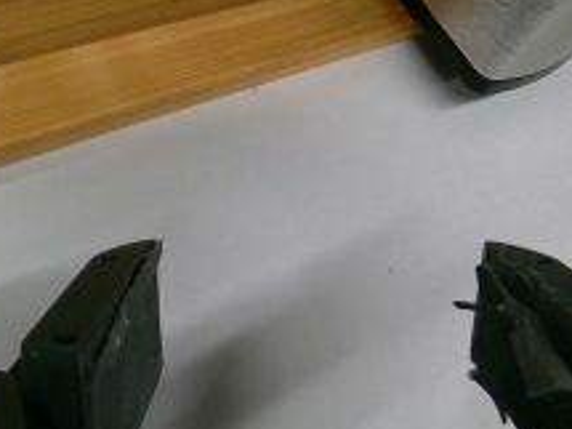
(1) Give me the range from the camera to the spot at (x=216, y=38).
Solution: 6.3 inches
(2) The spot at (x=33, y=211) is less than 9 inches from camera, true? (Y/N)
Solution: Y
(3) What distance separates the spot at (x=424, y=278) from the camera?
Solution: 6.4 inches
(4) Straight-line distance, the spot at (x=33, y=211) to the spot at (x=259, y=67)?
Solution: 2.8 inches
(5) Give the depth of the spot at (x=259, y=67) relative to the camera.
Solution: 6.4 inches
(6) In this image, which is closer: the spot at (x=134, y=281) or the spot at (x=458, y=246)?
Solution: the spot at (x=134, y=281)
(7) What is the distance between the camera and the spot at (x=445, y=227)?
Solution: 6.7 inches
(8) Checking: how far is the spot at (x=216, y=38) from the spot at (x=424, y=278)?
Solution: 3.4 inches
